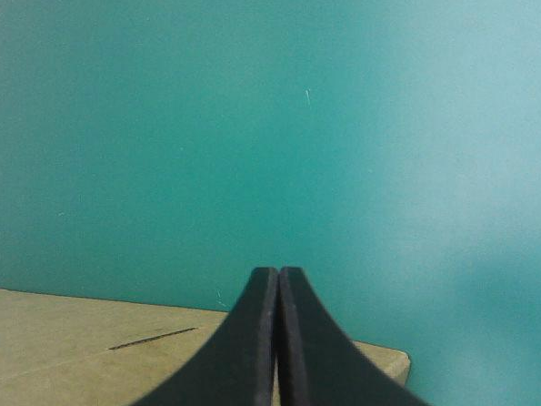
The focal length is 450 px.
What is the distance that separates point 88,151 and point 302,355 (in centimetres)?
38.5

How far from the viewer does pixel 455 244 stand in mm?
249

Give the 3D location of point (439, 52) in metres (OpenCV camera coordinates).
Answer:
(0.099, -0.089, 0.261)

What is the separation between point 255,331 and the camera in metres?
0.087

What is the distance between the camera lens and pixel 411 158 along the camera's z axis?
10.43 inches

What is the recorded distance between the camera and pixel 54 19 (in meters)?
0.454

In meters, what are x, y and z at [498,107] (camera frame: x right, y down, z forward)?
(0.124, -0.052, 0.243)

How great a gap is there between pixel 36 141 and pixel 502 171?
42.1cm

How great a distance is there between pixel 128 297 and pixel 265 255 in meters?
0.135

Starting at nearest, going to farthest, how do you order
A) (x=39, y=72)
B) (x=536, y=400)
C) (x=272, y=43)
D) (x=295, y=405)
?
(x=295, y=405), (x=536, y=400), (x=272, y=43), (x=39, y=72)

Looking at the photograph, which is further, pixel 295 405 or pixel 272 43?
pixel 272 43

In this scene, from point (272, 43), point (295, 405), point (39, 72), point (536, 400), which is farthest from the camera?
point (39, 72)

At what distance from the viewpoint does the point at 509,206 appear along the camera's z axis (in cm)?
23.7

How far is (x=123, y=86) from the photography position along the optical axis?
399 millimetres

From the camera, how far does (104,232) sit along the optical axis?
39.6cm

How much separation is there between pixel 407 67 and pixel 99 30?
29.7cm

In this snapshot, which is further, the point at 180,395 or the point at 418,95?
the point at 418,95

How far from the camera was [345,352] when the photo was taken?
81 mm

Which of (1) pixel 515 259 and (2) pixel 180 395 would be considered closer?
(2) pixel 180 395

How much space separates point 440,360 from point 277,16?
248mm

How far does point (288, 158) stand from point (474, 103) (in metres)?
0.120

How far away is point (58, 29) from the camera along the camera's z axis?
0.447 metres

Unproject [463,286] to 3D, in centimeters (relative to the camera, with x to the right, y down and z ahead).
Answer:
(10.4, 4.5, 24.6)
